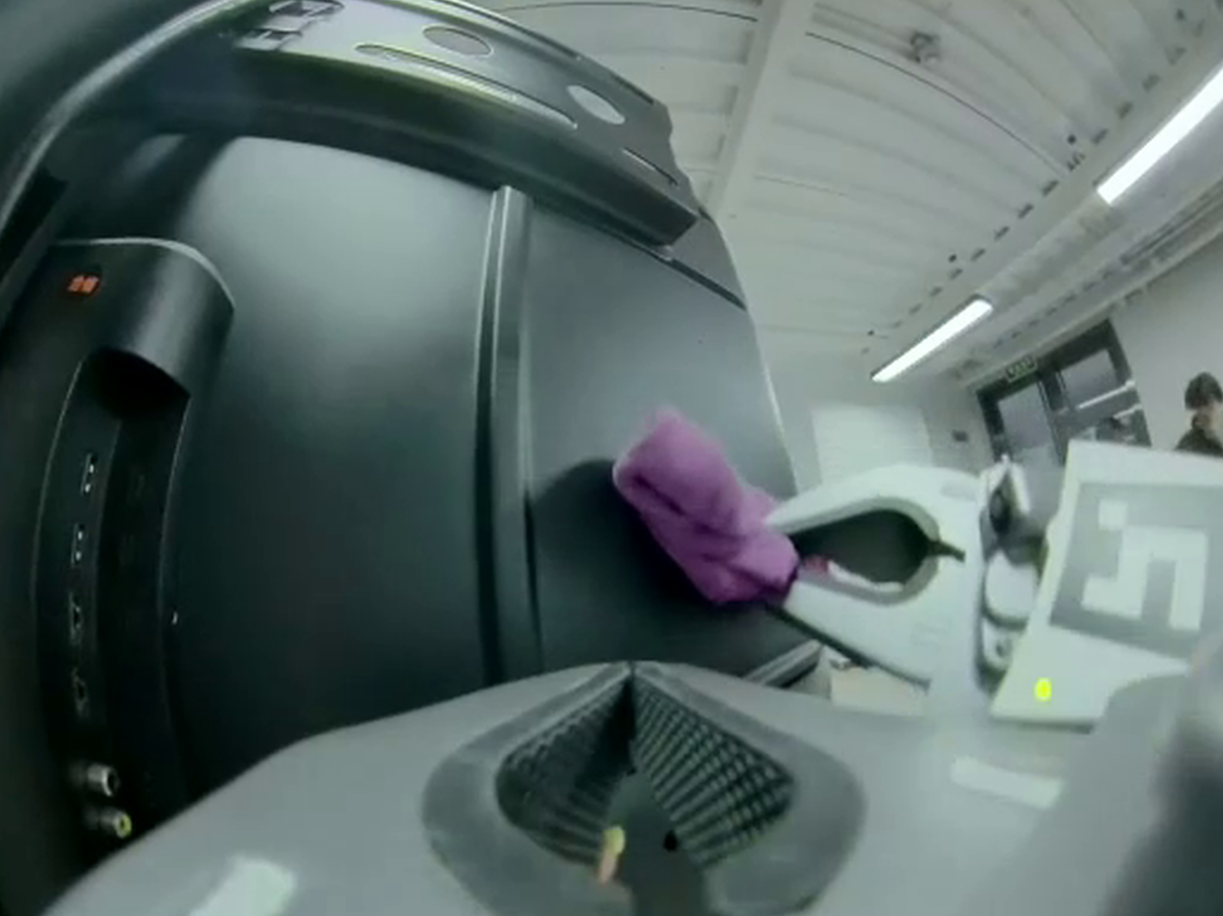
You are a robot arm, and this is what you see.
Operator: More than 3 cm wide: is that true of the cloth? Yes or no?
Robot: Yes
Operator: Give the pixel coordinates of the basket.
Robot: Not in this picture
